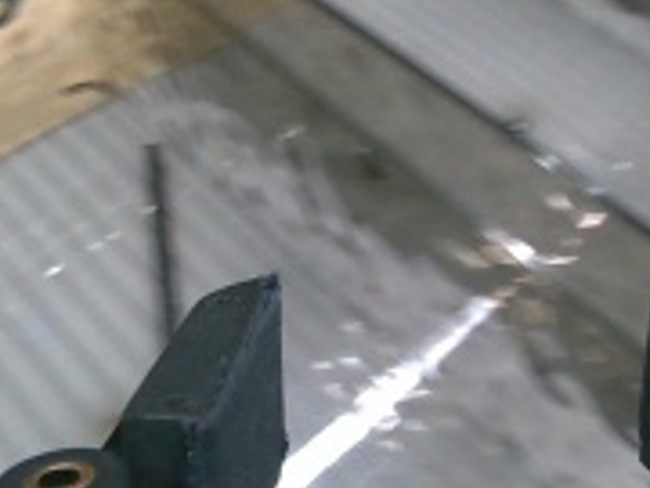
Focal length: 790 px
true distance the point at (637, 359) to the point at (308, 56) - 13.1 cm
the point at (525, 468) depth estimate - 21.4 cm
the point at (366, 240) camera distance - 21.5 cm
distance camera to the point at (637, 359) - 15.4 cm
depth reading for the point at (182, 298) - 24.7 cm
